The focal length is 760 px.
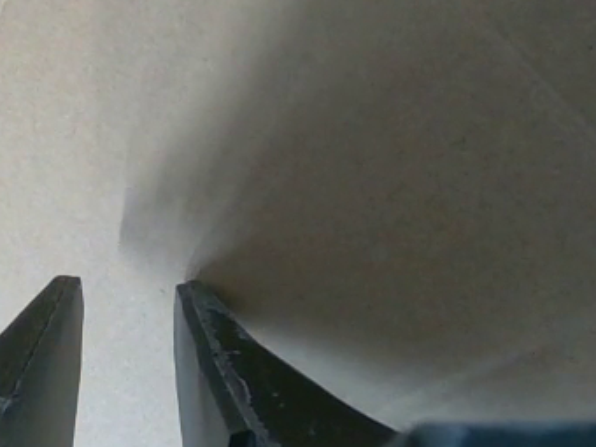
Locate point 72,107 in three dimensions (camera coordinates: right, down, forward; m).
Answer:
(-0.046, -0.024, 0.148)

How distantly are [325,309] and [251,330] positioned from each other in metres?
0.02

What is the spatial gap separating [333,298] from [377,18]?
0.05 meters

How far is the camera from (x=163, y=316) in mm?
161

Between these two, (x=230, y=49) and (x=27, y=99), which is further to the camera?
(x=27, y=99)

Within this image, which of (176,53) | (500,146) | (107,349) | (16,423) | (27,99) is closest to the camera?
(16,423)

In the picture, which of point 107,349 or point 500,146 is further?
point 107,349

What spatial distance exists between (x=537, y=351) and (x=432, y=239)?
0.02 meters

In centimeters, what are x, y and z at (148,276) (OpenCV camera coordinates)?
(-3.2, 1.1, 15.8)

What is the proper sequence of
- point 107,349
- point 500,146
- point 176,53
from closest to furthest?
1. point 500,146
2. point 176,53
3. point 107,349

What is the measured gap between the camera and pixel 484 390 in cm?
12.4

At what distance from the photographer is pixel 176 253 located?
149mm

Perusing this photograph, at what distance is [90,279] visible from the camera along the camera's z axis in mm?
171

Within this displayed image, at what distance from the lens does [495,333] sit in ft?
0.39

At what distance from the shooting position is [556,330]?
0.369 ft

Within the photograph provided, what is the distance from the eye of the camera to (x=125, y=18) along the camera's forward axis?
130 millimetres

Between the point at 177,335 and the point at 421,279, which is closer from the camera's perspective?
the point at 421,279

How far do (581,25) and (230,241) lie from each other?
6.9cm

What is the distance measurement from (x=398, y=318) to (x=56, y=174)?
8.0cm

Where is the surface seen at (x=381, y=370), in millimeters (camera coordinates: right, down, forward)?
(13, 25, 134)

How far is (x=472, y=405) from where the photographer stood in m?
0.13

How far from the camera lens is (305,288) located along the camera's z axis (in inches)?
5.30

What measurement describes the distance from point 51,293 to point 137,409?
6.8 cm
